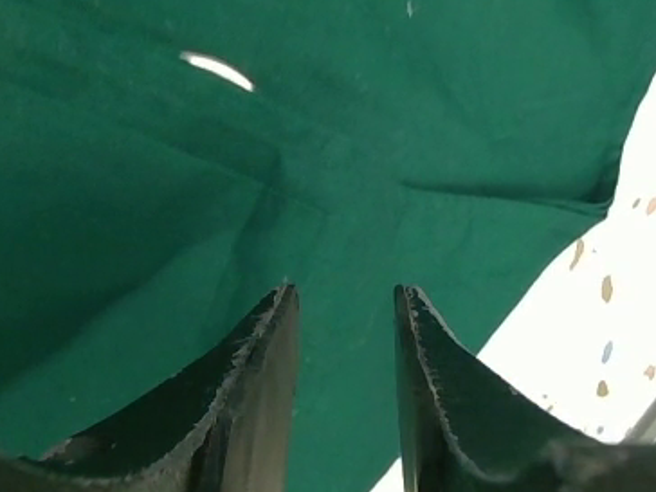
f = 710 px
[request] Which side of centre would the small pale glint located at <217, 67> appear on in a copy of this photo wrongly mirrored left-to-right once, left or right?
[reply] right
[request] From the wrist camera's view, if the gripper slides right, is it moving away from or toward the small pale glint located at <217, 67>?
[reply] away from
